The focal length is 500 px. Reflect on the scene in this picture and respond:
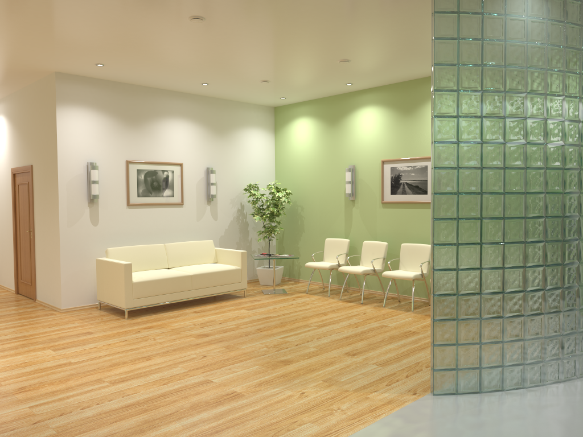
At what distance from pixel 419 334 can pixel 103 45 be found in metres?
4.92

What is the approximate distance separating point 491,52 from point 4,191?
825cm

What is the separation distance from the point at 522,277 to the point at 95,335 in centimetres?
460

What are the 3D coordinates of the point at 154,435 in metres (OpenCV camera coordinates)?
(-0.92, 1.45, 3.38)

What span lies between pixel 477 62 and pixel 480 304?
190 cm

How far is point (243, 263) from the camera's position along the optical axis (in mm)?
8018

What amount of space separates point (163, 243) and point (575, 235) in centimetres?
596

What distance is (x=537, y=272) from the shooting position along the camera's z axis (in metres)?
4.14

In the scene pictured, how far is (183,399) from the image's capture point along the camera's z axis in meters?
3.98

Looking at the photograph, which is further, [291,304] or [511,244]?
[291,304]

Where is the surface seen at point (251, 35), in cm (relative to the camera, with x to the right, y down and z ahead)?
(-44, -199, 550)

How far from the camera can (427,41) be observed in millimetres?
5754

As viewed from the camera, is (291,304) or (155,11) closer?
(155,11)

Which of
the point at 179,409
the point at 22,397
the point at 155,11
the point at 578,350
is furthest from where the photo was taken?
the point at 155,11

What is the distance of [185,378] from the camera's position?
175 inches

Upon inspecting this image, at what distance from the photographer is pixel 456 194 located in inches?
156

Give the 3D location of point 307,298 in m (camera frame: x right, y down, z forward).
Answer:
(0.25, 1.26, 7.93)

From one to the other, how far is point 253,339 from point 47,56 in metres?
4.26

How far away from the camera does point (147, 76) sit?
7.29 metres

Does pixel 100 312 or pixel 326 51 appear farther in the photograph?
pixel 100 312

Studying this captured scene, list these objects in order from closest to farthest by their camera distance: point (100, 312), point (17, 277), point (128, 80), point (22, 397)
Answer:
point (22, 397) < point (100, 312) < point (128, 80) < point (17, 277)

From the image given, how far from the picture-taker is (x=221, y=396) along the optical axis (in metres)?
4.02

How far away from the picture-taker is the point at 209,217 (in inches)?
347
